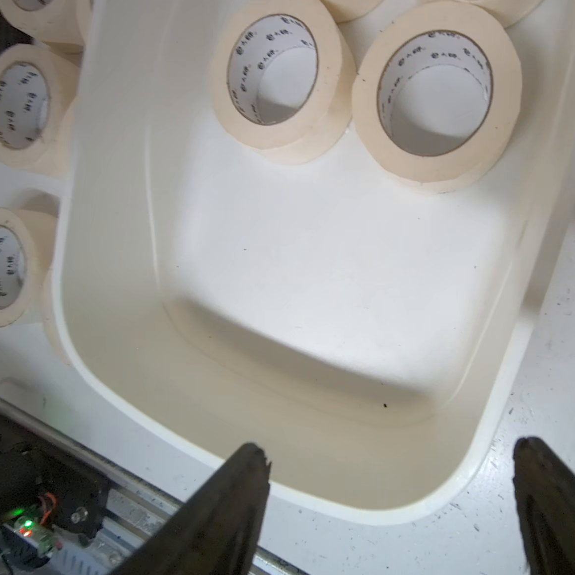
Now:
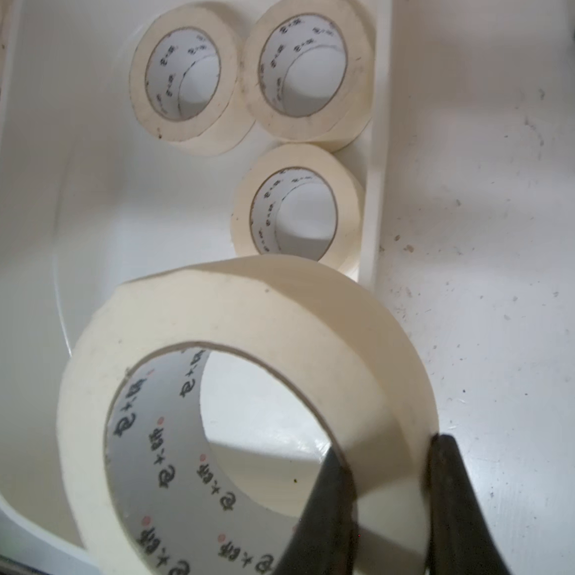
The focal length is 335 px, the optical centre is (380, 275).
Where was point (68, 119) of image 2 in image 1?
out of view
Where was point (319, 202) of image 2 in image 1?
[457, 93]
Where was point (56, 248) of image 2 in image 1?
[148, 102]
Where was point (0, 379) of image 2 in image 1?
[81, 232]
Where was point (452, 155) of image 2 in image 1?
out of view
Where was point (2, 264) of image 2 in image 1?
[96, 102]
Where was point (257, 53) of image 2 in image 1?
out of view
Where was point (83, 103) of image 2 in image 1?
out of view
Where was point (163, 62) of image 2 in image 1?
out of view
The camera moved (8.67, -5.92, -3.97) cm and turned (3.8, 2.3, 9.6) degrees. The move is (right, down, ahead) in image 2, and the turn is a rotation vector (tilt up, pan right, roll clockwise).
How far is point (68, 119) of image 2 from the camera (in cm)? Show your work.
Match in image 1: out of view, so can't triangulate
Depth ≈ 33.0 cm
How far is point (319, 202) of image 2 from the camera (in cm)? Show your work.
Match in image 1: (457, 93)
Lens distortion: small, but non-square pixels can throw off triangulation
Depth ≈ 31.2 cm
